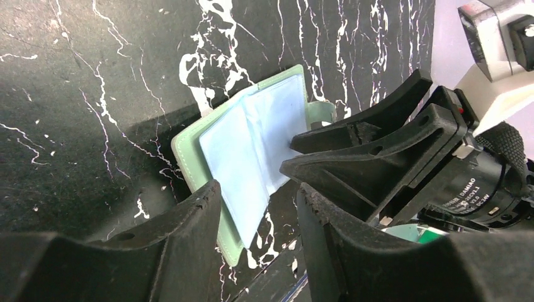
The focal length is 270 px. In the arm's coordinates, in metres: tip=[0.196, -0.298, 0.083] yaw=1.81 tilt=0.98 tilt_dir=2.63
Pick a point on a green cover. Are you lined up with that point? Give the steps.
Green cover: pixel (319, 111)
Going straight down, the gripper lands at: (216, 172)
Error right in the picture ≈ 0.139 m
Error up in the picture ≈ 0.030 m
Picture right, in the arm's axes = (cos(yaw), sin(yaw)) = (cos(1.81), sin(1.81)) = (-0.237, 0.972)
Picture up, in the arm's axes = (-sin(yaw), cos(yaw)) = (-0.972, -0.237)
Move = error right × picture right + error up × picture up = 0.139 × (-0.237, 0.972) + 0.030 × (-0.972, -0.237) = (-0.062, 0.128) m
Target = tip + move = (0.196, -0.298) + (-0.062, 0.128) = (0.134, -0.170) m
Distance to move = √((-0.062)² + 0.128²) = 0.142 m
Lined up (within 0.02 m)? 0.142 ≥ 0.02, so no
